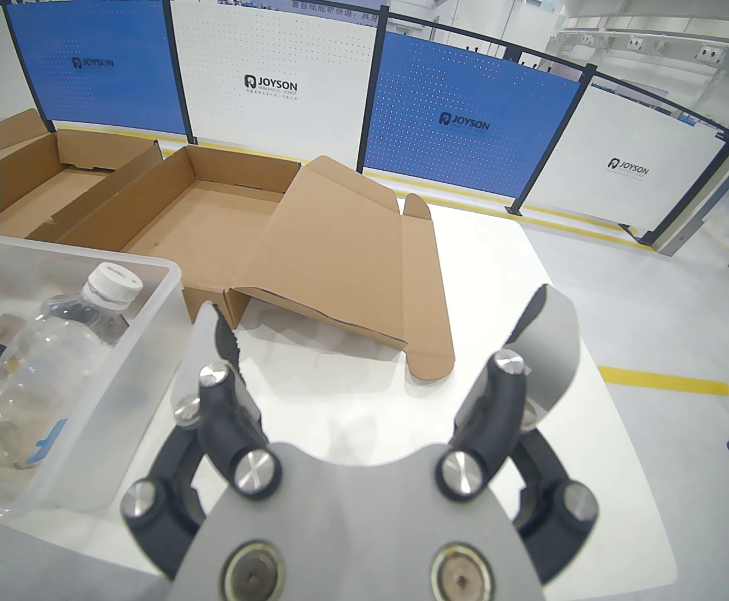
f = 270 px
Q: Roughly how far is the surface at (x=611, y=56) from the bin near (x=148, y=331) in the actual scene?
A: Somewhere around 3.795 m.
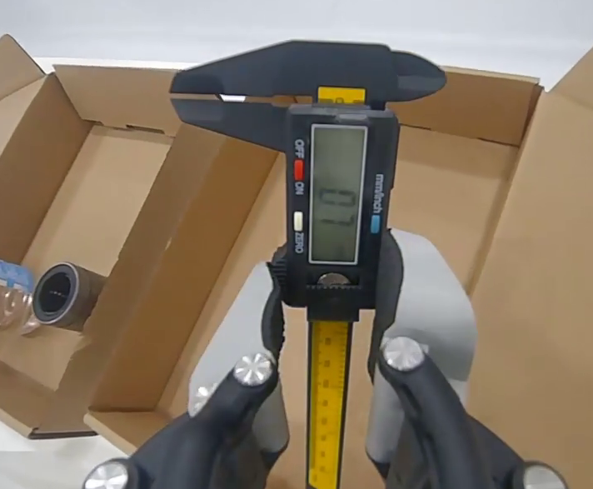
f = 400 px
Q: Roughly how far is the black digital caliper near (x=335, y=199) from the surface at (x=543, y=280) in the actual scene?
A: Somewhere around 0.160 m.
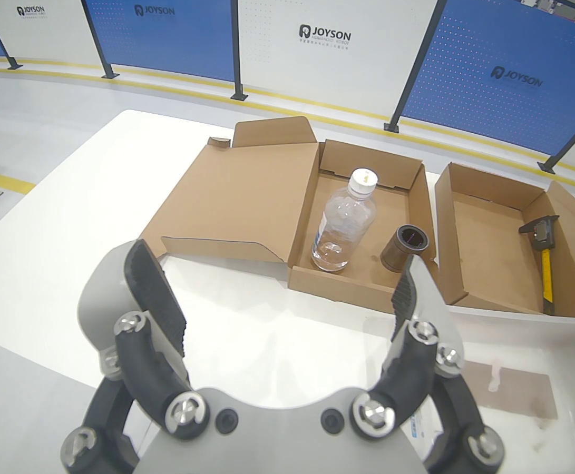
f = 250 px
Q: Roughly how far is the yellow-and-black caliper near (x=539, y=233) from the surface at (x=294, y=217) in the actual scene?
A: Somewhere around 0.474 m.
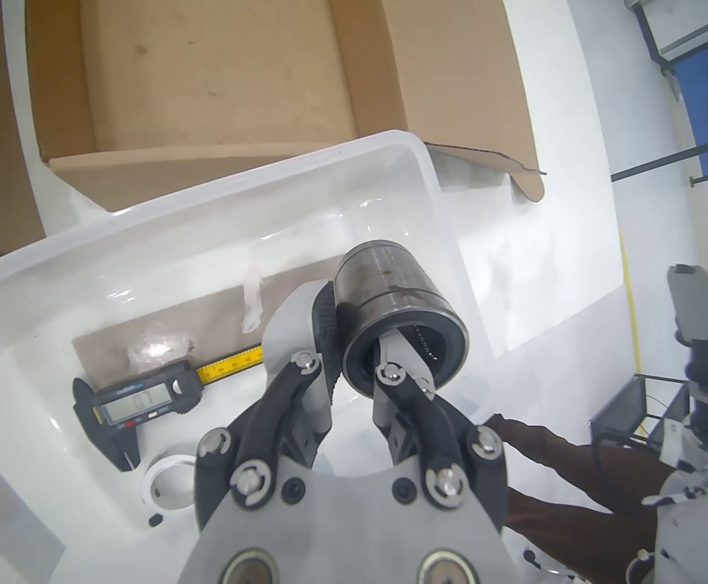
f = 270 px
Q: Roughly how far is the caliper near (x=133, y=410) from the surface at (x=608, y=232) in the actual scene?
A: Somewhere around 0.666 m.
